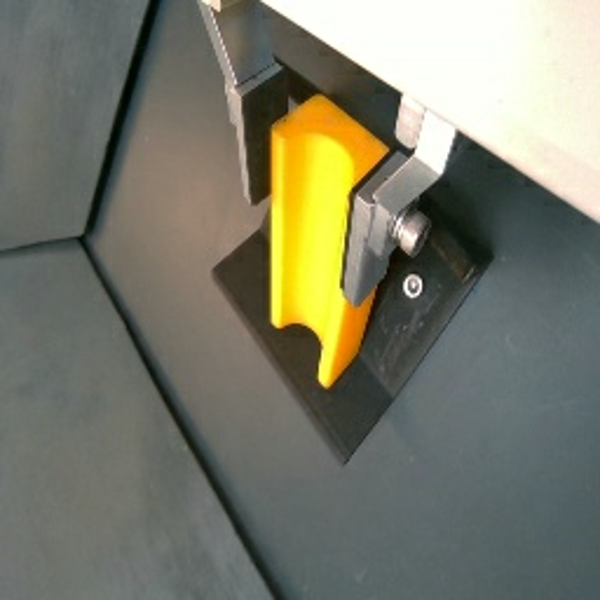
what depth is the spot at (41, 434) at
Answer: 0.303 m
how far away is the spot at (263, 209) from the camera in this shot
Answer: 0.253 m
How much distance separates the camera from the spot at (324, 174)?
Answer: 0.147 m
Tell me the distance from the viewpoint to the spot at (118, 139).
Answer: 0.333 m
